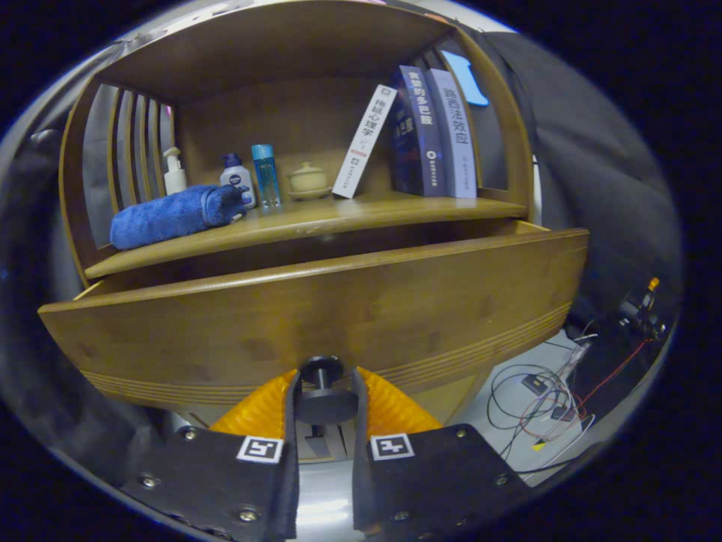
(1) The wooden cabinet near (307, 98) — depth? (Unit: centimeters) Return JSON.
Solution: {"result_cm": 41.7}
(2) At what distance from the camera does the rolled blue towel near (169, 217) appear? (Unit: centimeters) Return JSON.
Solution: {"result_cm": 21.2}
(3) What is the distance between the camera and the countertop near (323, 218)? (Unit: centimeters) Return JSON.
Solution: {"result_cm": 21.8}
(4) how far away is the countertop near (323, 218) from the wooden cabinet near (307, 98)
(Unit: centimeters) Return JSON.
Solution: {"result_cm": 45.1}
